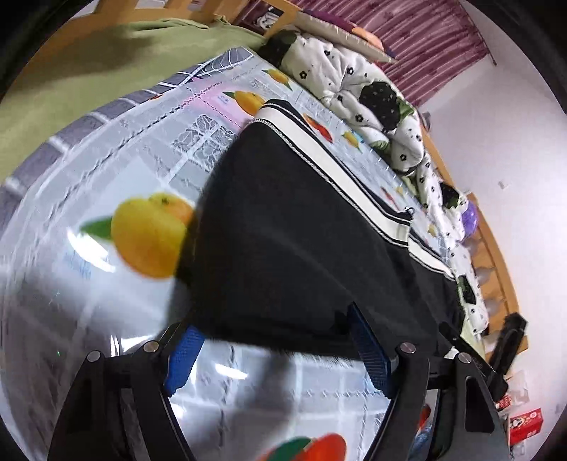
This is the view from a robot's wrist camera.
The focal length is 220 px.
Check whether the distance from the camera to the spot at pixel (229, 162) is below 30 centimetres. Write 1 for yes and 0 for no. 1
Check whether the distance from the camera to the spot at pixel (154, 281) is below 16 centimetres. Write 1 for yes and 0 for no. 1
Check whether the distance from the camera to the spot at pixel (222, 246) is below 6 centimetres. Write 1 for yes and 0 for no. 0
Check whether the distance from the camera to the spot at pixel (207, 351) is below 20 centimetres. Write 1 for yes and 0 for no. 1
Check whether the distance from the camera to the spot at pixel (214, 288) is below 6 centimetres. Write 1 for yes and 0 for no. 0
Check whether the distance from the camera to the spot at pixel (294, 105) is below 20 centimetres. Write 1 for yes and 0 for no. 0
